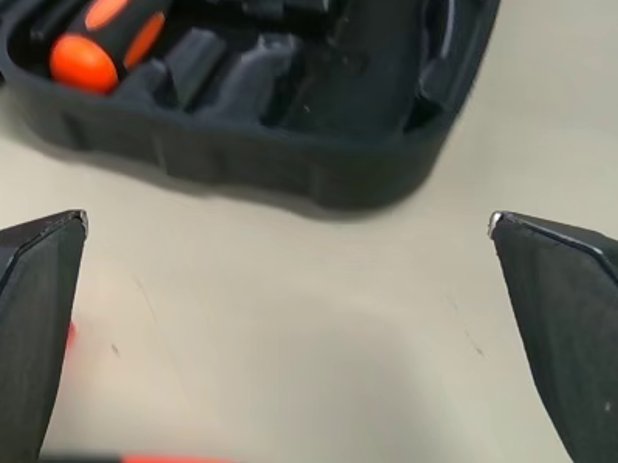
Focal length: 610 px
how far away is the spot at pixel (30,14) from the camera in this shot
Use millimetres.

179 mm

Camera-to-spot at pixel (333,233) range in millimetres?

163 mm

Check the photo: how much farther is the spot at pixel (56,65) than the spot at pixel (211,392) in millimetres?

44 mm

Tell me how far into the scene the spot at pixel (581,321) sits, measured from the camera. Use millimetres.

83 mm

